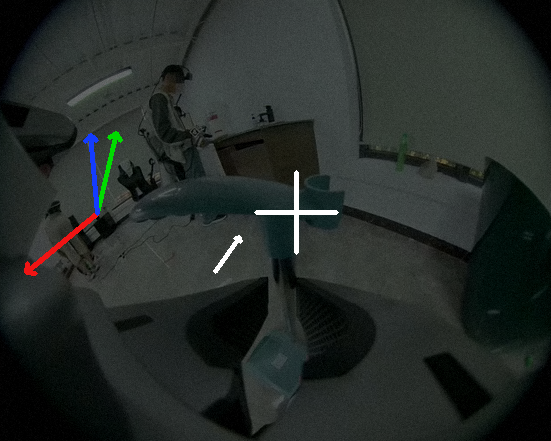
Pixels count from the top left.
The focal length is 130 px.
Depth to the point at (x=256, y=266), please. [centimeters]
89.0cm

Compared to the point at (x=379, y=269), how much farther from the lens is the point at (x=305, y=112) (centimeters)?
16.3cm

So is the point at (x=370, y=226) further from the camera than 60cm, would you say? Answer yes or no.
yes

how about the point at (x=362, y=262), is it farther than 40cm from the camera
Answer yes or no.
yes

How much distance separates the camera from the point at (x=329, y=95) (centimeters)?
62.7cm

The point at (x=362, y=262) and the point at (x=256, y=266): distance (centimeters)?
69.9cm

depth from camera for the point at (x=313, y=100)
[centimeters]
71.4cm

